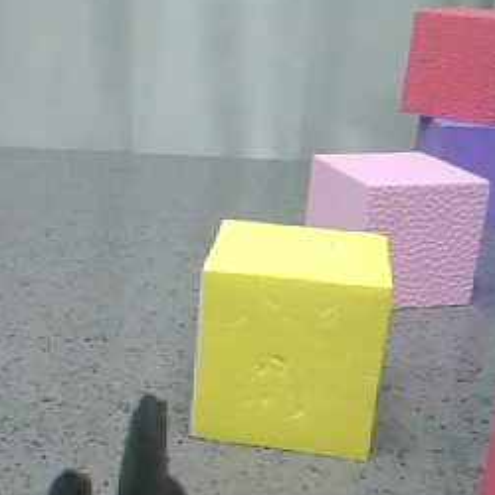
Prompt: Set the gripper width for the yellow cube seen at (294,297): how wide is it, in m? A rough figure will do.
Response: Around 0.06 metres, I'd say.

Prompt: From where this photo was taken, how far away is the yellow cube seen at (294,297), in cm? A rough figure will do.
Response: It's 31 centimetres away.

